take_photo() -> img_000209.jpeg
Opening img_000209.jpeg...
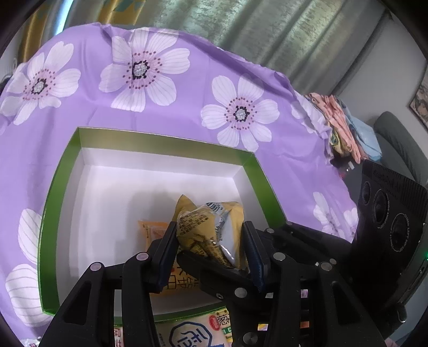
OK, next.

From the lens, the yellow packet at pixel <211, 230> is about 10.0 cm away.
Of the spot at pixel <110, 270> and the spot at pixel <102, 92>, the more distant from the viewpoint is the spot at pixel <102, 92>.
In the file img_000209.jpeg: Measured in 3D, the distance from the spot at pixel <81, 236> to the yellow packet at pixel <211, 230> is 14.5 cm.
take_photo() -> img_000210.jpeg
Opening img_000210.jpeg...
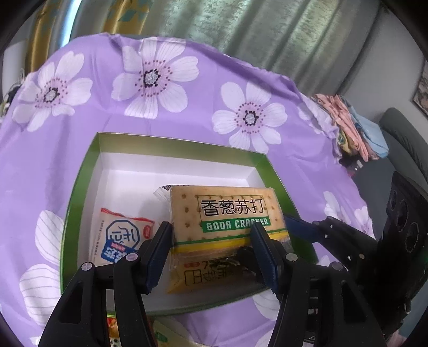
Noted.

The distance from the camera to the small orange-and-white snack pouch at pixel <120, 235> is 14.8 cm.
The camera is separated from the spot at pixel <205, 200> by 11.8 cm.
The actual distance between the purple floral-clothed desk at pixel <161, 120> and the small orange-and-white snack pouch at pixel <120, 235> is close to 28.1 cm.
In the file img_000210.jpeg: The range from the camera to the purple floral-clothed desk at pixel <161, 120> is 34.6 cm.
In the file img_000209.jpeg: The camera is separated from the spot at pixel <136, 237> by 16.0 cm.
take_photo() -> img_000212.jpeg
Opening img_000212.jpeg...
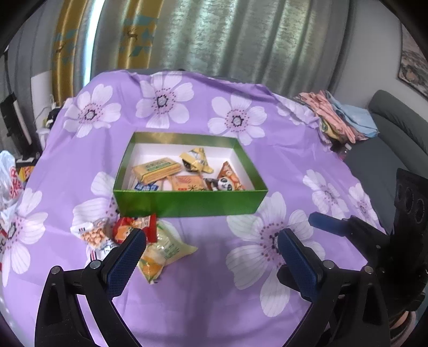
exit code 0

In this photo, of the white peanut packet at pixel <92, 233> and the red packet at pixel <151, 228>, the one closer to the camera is the white peanut packet.
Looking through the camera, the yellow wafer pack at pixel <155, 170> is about 30.6 cm away.
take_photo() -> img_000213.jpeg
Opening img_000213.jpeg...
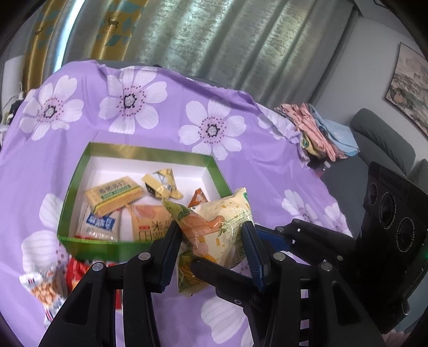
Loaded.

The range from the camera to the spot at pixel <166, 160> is 31.2 cm.
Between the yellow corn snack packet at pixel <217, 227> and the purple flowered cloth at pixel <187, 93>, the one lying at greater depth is the purple flowered cloth.
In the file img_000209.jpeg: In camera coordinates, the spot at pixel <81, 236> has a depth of 12.7 cm.
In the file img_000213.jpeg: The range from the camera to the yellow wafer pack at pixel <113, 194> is 22.2 cm.
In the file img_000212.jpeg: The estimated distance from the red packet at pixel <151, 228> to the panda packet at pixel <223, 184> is 14.4 cm.
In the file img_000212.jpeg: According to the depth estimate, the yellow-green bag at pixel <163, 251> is 19.8 cm from the camera.
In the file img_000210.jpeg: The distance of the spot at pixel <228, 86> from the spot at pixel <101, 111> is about 31.3 cm.
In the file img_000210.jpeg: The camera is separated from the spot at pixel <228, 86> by 36.8 cm.
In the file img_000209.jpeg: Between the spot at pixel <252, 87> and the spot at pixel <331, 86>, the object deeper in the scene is the spot at pixel <331, 86>.
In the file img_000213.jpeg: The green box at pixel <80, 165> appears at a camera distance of 19.2 cm.
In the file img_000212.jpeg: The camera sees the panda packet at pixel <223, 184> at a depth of 29.0 cm.
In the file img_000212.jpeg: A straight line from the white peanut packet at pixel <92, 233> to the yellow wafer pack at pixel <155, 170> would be 17.5 cm long.
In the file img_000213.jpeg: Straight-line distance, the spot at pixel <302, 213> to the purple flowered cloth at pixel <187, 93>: 50.8 cm.
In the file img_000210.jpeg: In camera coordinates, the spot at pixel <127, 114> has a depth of 32.1 cm.
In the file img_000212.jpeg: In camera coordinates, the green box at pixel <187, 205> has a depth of 25.3 cm.
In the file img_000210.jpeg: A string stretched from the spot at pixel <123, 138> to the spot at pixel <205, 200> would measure 13.4 cm.
